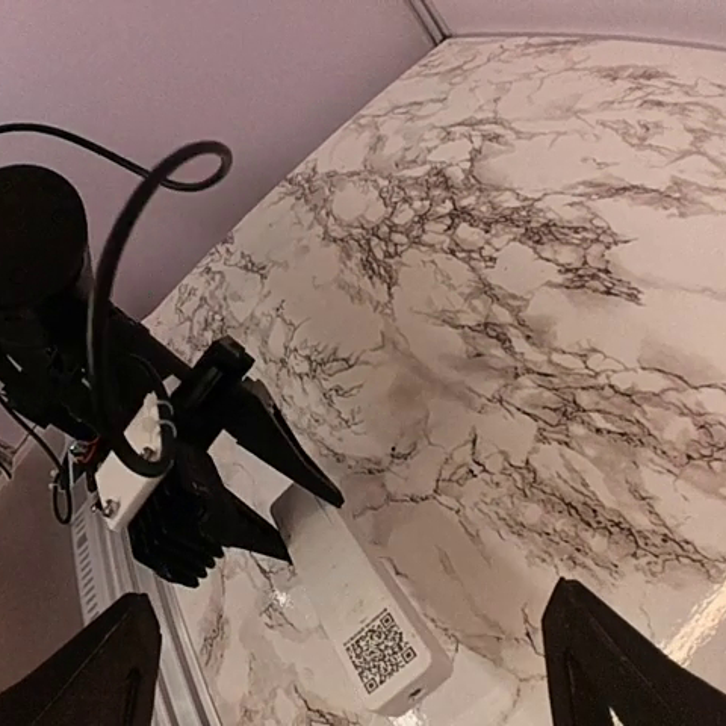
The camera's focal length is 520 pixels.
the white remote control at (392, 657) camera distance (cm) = 16.3
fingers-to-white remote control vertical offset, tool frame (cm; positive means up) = -7.8
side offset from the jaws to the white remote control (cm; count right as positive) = 1.6
